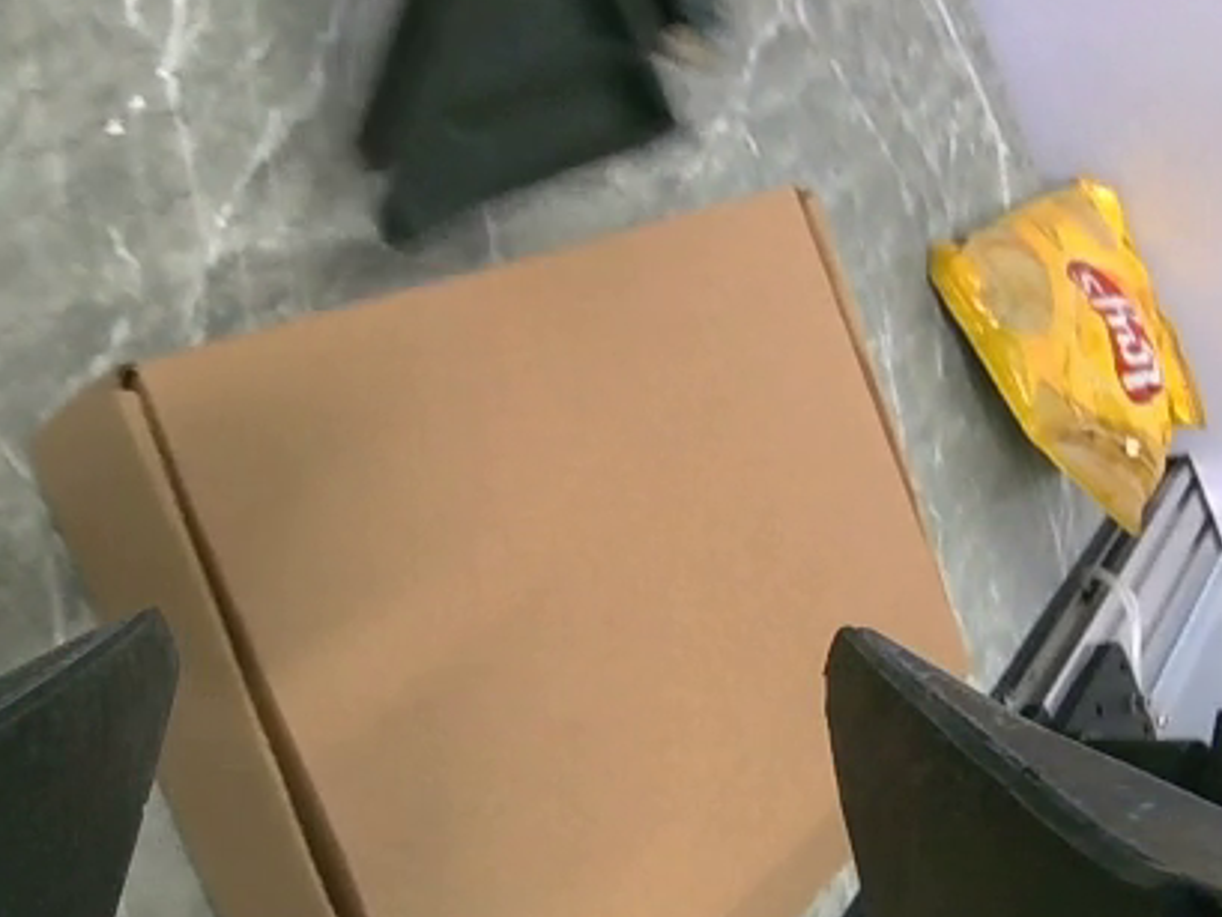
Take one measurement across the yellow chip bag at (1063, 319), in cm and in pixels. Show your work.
Physical size ≈ 15.8 cm
Edge pixels: (1012, 214), (1149, 496)
Size in pixels = sqrt((1149 - 1012)^2 + (496 - 214)^2) = 314 px
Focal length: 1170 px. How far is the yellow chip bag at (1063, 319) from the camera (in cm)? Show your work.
Distance = focal length * physical size / size in pixels = 1170 * 15.8 / 314 = 58.9 cm
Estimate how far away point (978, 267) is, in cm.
56.3
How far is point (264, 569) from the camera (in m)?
0.244
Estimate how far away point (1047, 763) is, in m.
0.097
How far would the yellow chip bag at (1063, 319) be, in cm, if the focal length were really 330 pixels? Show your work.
Distance = focal length * physical size / size in pixels = 330 * 15.8 / 314 = 16.6 cm
